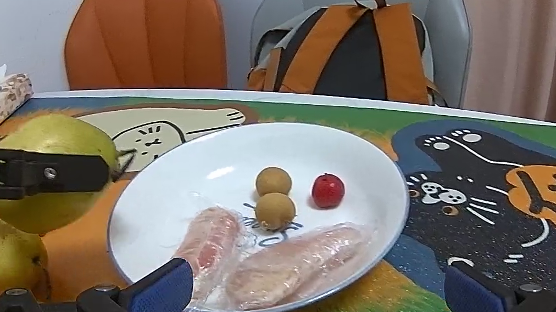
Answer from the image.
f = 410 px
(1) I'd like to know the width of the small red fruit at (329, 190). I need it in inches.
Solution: The small red fruit at (329, 190): about 1.0 inches.
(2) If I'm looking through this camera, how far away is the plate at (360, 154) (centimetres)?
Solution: About 32.1 centimetres from the camera.
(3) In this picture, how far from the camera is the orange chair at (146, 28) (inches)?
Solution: Approximately 41.9 inches.
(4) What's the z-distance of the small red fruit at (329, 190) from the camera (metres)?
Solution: 0.303 metres from the camera.
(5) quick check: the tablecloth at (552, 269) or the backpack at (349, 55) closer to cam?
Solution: That would be the tablecloth.
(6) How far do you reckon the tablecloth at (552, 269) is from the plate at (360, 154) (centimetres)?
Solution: Just about 17.0 centimetres.
